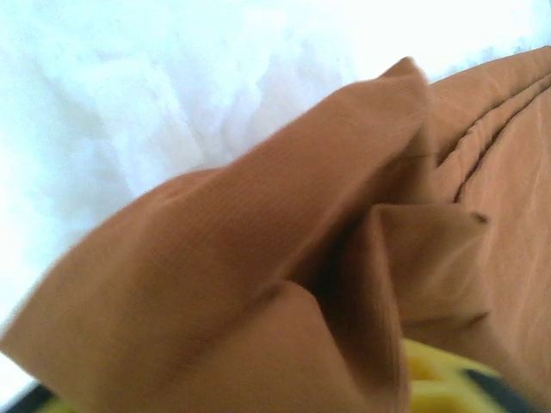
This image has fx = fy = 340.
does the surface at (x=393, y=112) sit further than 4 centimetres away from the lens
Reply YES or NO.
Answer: YES
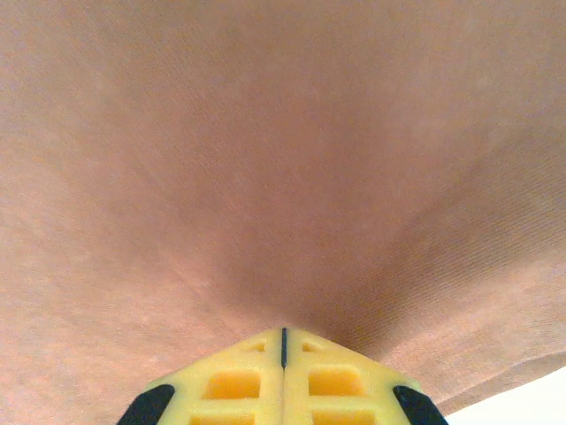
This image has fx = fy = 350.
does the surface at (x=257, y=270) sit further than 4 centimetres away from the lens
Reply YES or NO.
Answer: YES
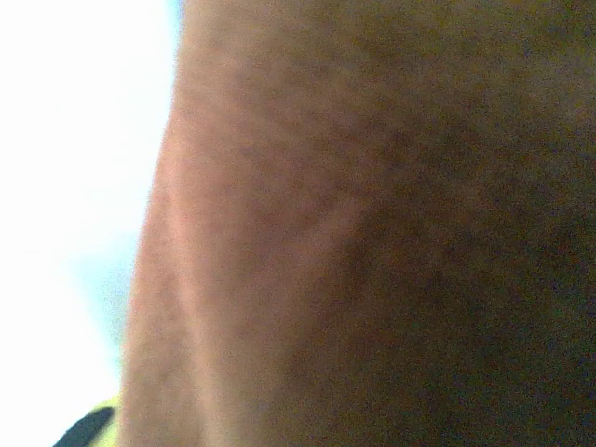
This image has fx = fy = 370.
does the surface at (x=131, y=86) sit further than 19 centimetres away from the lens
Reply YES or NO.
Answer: NO
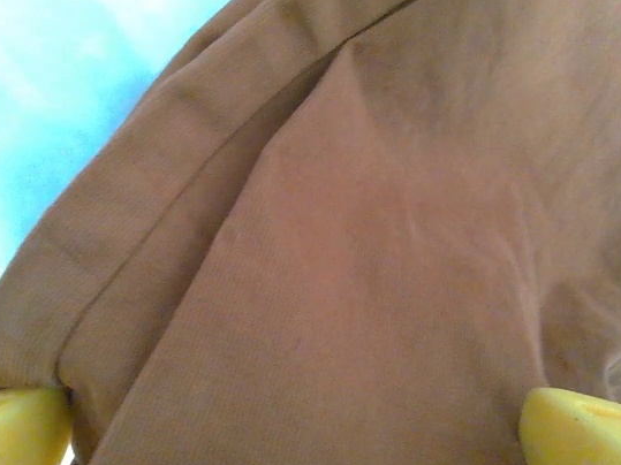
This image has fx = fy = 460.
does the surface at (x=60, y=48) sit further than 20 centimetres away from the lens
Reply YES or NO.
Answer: NO
